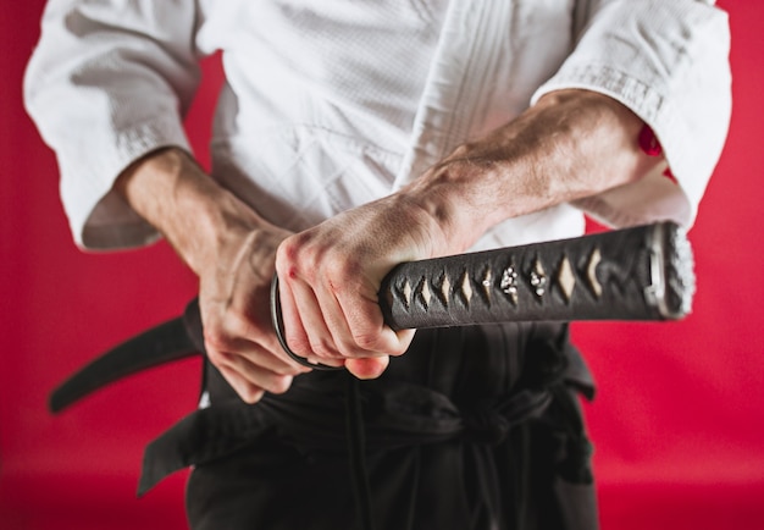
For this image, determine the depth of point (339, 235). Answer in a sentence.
The distance between the lens and point (339, 235) is 102.5 cm.
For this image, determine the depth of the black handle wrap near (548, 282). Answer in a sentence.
The distance between the lens and the black handle wrap near (548, 282) is 86.0 cm.
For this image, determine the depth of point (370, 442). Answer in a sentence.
The distance between the lens and point (370, 442) is 126.2 cm.
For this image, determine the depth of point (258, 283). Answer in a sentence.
The distance between the lens and point (258, 283) is 119.7 cm.
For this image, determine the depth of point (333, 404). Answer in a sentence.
The distance between the lens and point (333, 404) is 126.3 cm.
